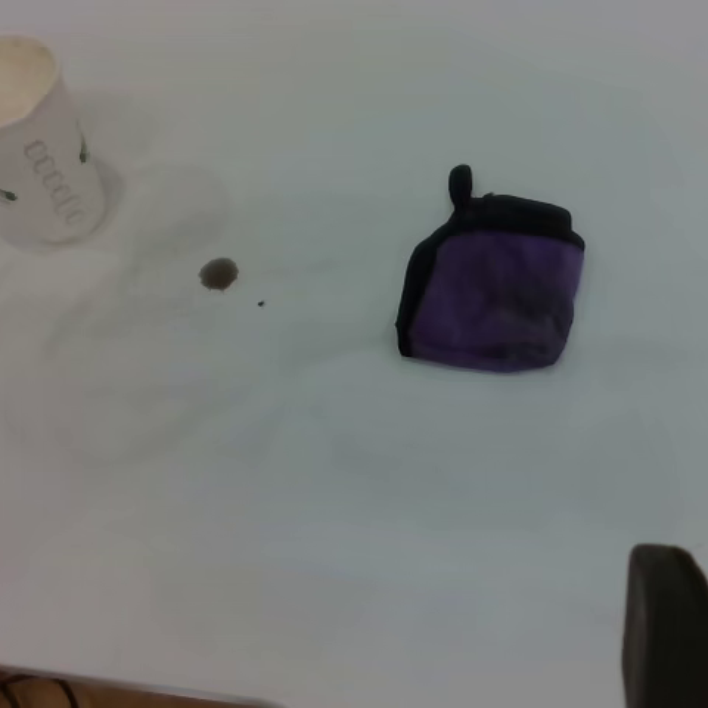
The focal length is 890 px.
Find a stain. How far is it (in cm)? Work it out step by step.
Pixel: (220, 272)
Edge pixels: (205, 286), (232, 259)
Size in the image = sqrt((232 - 205)**2 + (286 - 259)**2) = 38 px
True size ~ 2.6 cm
Depth = focal length * true size / size in the image = 890 * 2.6 / 38 = 60.9 cm
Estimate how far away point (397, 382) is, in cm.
54.0
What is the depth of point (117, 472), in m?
0.52
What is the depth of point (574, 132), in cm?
63.9
